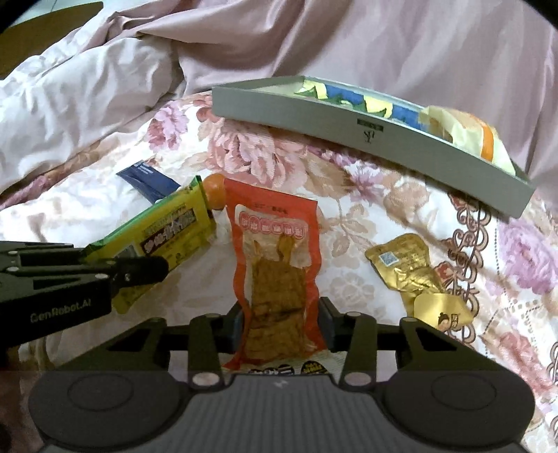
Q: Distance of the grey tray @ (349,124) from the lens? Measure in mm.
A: Its depth is about 203 mm.
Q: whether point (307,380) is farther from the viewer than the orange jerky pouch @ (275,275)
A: Nope
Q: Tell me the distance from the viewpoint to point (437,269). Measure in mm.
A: Around 204 mm.
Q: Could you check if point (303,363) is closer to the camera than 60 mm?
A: Nope
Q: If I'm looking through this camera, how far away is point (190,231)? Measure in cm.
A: About 19.5 cm.
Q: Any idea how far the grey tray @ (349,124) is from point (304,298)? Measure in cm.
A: Estimated: 15.3 cm.
